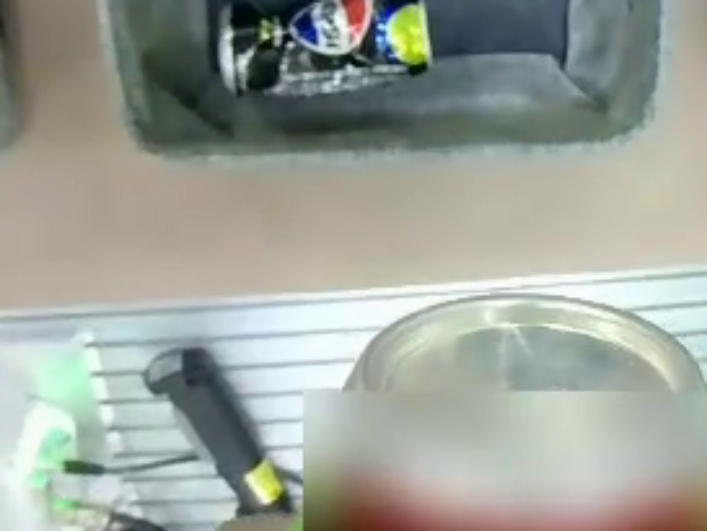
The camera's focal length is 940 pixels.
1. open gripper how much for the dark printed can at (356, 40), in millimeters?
The real width of the dark printed can at (356, 40) is roughly 49 millimeters.
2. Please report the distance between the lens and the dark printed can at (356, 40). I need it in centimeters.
The dark printed can at (356, 40) has a depth from the camera of 48.2 centimeters.
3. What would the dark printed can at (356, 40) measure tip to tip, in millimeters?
Based on the photo, the length of the dark printed can at (356, 40) is estimated at 110 millimeters.
